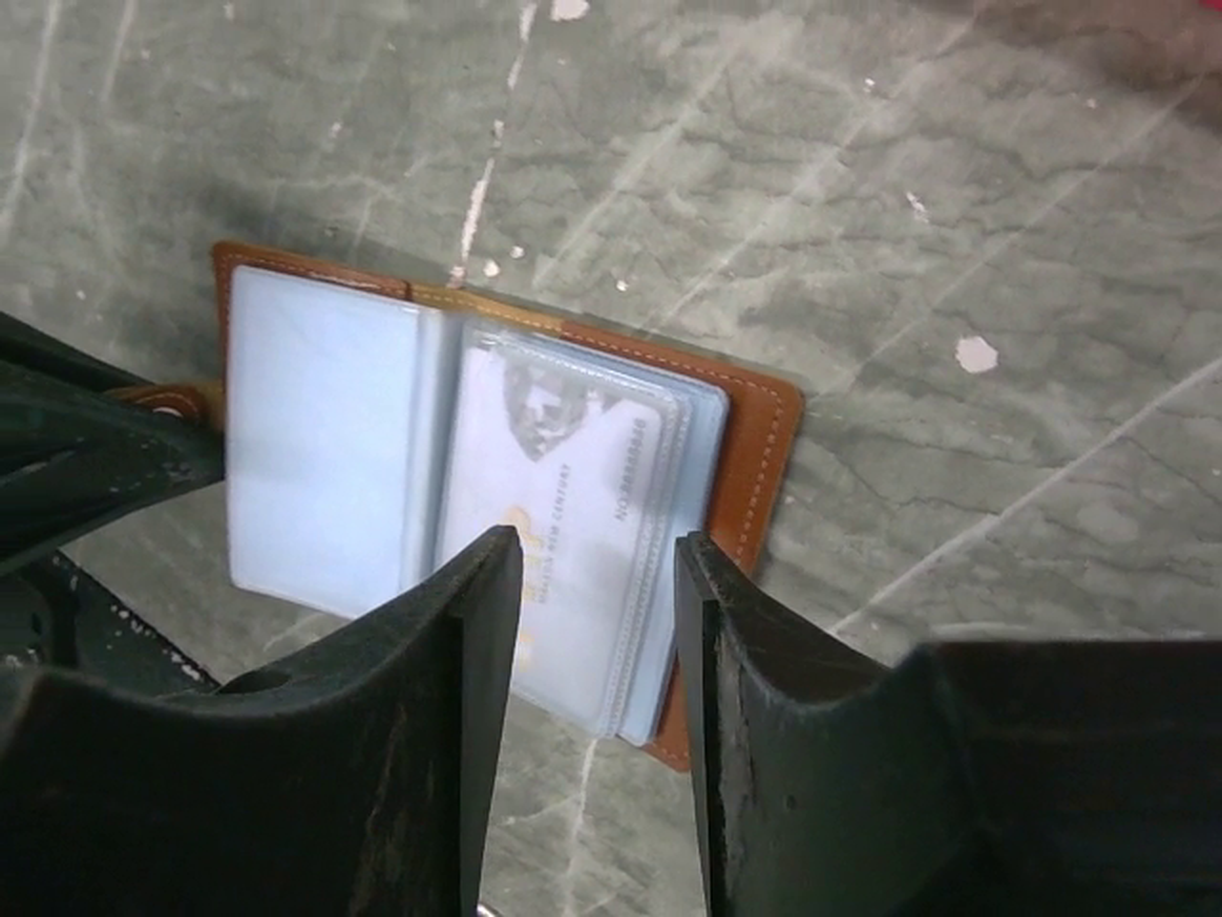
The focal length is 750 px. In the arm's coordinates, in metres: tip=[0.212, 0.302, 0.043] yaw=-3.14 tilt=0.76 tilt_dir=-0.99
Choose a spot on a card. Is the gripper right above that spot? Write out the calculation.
Card: pixel (554, 501)
Where the gripper would land: (661, 502)
Offset right in the picture ≈ -0.027 m
Offset up in the picture ≈ -0.004 m
Picture right, in the arm's axes = (cos(yaw), sin(yaw)) = (cos(-3.14), sin(-3.14)) = (-1.000, -0.002)
Picture up, in the arm's axes = (-sin(yaw), cos(yaw)) = (0.002, -1.000)
Move = offset right × picture right + offset up × picture up = -0.027 × (-1.000, -0.002) + (-0.004) × (0.002, -1.000) = (0.027, 0.004) m
Goal = tip + move = (0.212, 0.302) + (0.027, 0.004) = (0.239, 0.306) m
Distance to move = √(0.027² + 0.004²) = 0.027 m
Lined up (within 0.02 m)? 0.027 ≥ 0.02, so no
